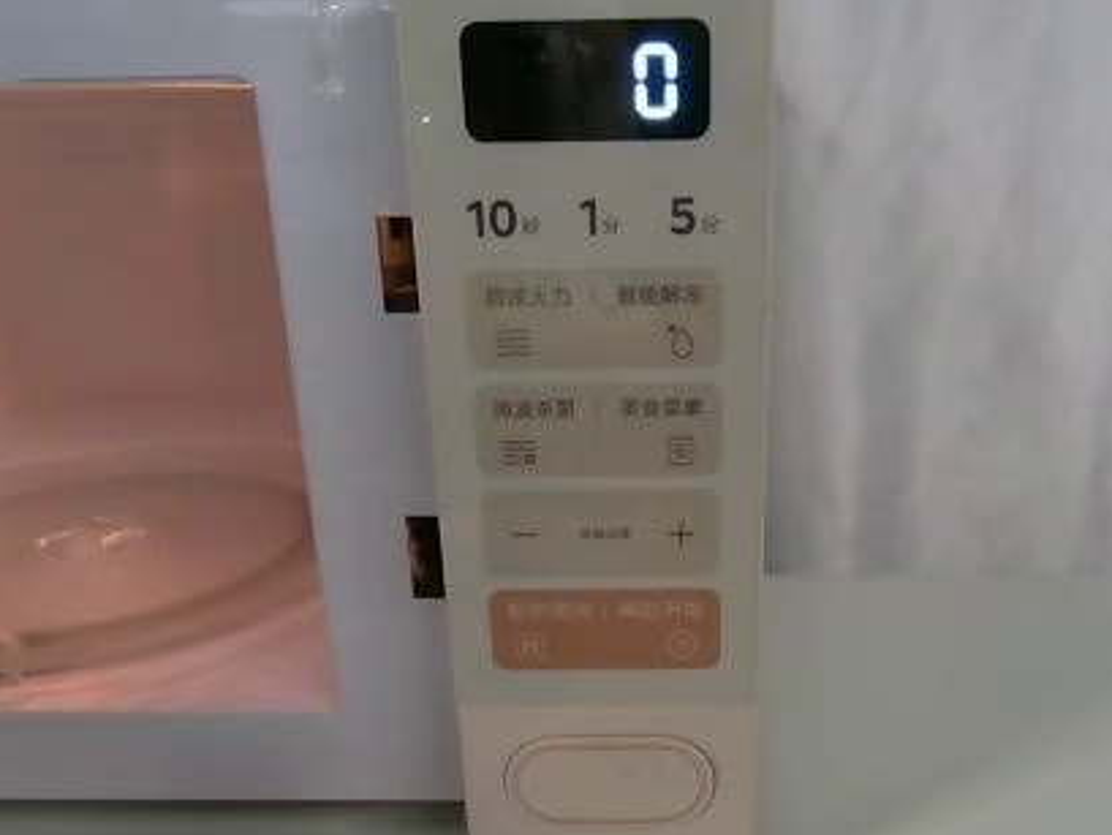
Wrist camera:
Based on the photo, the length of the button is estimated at 6 cm.
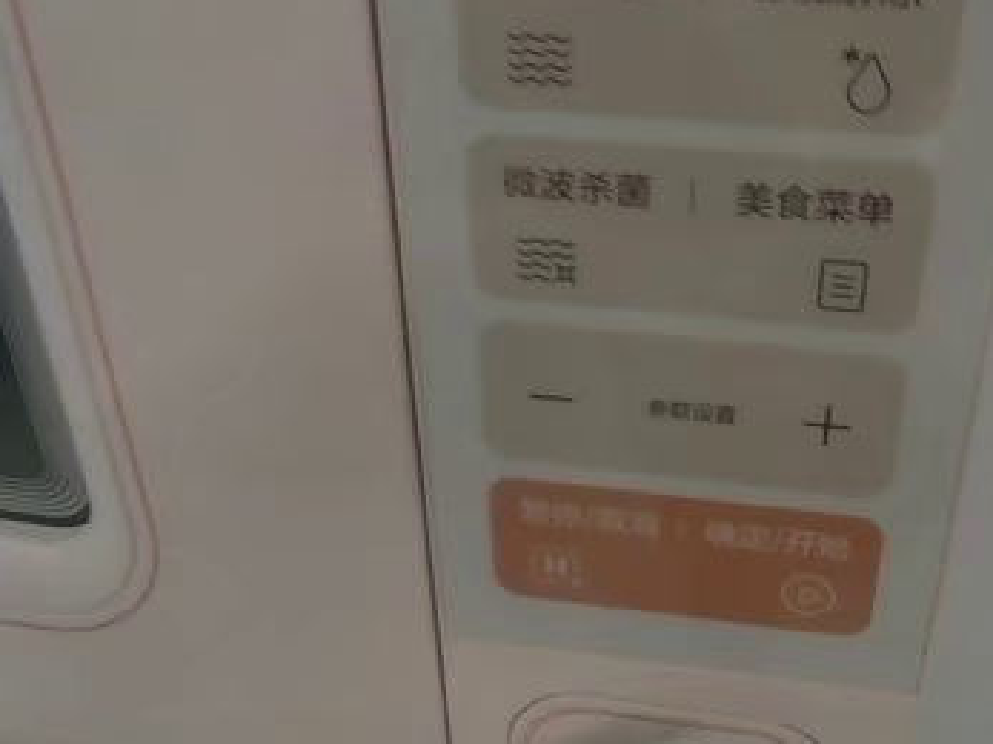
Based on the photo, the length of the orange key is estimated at 6 cm.
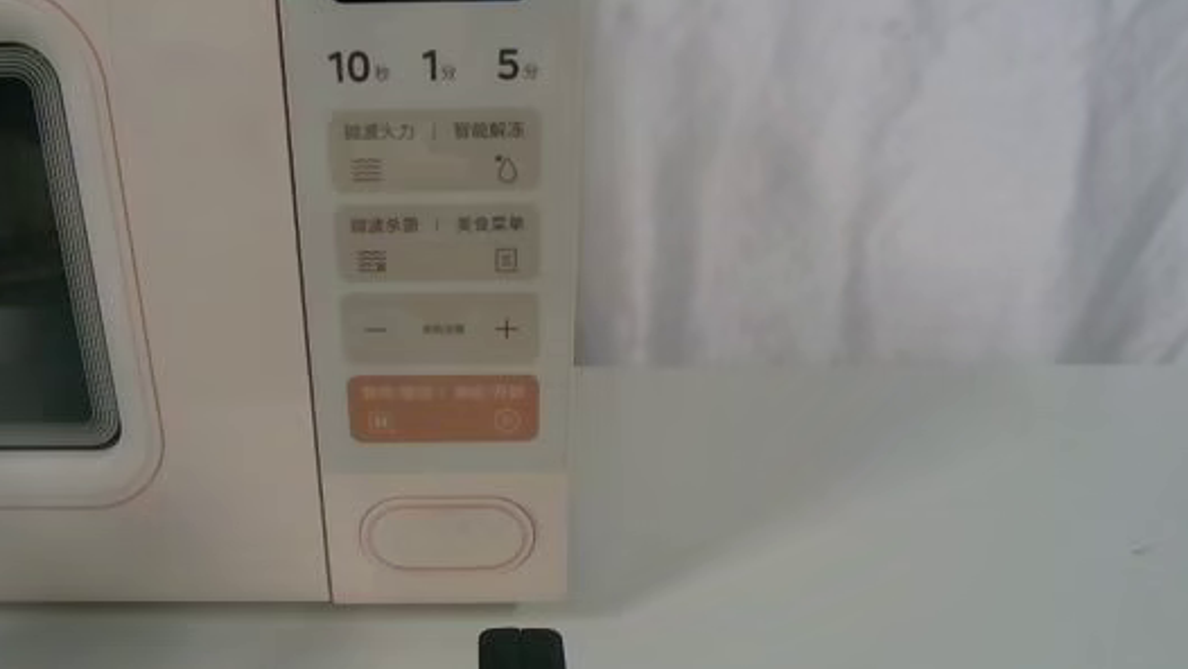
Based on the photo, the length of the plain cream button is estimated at 6 cm.
